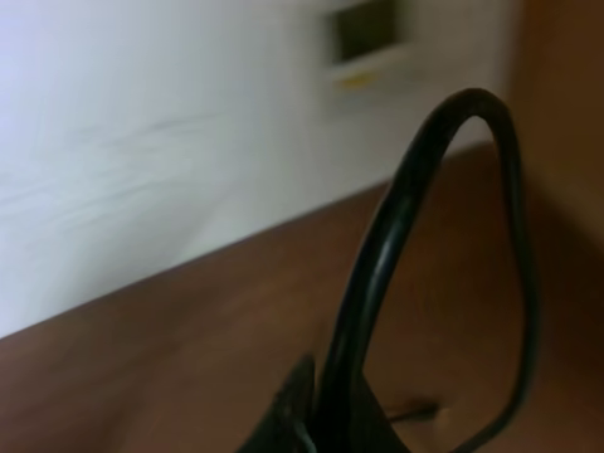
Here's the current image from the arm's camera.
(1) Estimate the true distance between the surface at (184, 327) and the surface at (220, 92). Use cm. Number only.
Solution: 26.5
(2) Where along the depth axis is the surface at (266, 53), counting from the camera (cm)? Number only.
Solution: 38.1
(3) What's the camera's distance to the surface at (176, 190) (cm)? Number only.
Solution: 45.8
